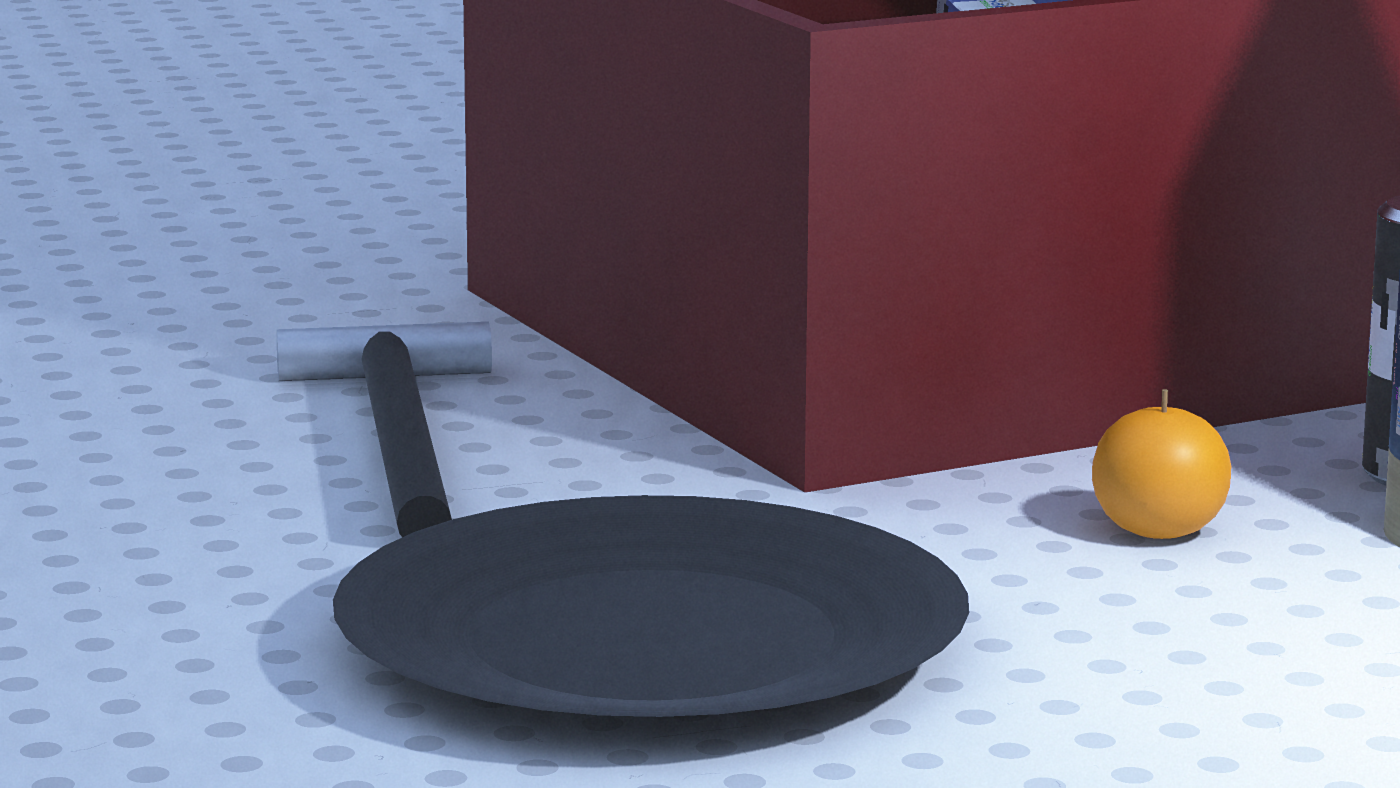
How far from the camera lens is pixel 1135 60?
5.647 ft

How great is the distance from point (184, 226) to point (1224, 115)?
27.87 inches

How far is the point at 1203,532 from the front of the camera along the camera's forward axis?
5.408 feet

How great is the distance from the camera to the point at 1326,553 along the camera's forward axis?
1.622 metres

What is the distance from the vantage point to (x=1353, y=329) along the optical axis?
5.988 feet

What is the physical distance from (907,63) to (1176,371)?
231 mm

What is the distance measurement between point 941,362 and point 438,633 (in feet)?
1.090

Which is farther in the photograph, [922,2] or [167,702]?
[922,2]

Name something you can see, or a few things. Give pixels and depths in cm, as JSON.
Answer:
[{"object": "hammer", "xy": [394, 394], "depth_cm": 176.2}]

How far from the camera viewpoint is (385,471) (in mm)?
1729

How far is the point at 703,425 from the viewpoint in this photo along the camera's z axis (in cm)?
179.0

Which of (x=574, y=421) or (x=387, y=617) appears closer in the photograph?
(x=387, y=617)

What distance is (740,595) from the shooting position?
5.102 feet

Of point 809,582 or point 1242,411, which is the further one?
point 1242,411

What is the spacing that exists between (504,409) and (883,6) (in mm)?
415

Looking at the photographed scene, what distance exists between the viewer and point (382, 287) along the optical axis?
2.047m

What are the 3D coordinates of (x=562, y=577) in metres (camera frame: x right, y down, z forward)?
(-0.060, 0.080, 1.575)

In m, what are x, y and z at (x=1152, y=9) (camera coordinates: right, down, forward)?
(0.215, -0.183, 1.718)
